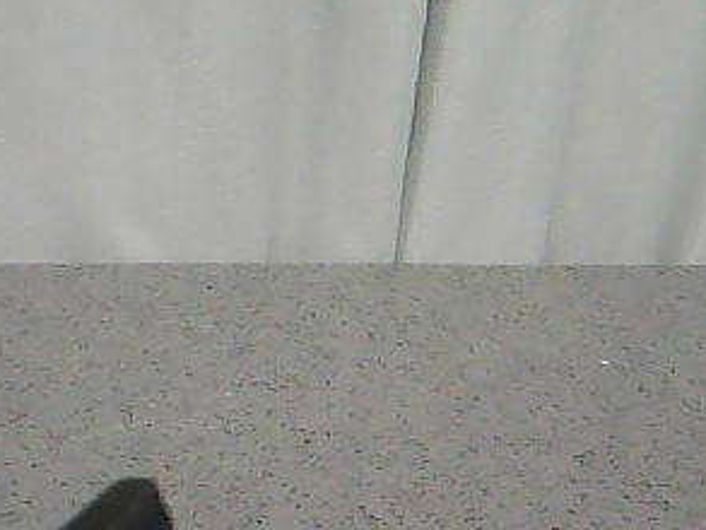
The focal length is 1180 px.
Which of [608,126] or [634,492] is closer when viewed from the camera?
[634,492]

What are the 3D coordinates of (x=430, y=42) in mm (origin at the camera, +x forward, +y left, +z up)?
(619, -40, 117)

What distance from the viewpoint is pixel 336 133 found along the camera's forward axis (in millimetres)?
632

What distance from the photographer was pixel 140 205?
618mm

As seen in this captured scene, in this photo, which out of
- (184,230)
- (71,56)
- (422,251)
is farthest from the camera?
(422,251)

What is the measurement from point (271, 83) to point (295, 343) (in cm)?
13.3

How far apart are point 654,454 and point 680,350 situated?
10.9 cm

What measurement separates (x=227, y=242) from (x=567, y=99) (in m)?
0.204

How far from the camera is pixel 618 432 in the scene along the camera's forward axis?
549 millimetres

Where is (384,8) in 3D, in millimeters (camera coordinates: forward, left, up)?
(595, -16, 129)

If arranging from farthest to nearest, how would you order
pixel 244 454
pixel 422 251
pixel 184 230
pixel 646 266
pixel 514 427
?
1. pixel 646 266
2. pixel 422 251
3. pixel 184 230
4. pixel 514 427
5. pixel 244 454

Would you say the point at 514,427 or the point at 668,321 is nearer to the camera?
the point at 514,427

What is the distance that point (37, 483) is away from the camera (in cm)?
46.3

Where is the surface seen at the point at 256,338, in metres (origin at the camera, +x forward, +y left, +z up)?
(0.575, 0.045, -0.035)

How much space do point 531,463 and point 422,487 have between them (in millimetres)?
55

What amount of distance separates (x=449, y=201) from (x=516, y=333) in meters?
0.089

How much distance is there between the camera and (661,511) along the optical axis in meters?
0.499

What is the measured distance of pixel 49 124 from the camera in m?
0.596

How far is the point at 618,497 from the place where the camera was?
504mm

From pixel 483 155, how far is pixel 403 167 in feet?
0.150

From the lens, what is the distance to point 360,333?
0.595 meters

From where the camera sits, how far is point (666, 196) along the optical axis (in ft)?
2.379

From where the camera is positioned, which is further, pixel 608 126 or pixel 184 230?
pixel 608 126
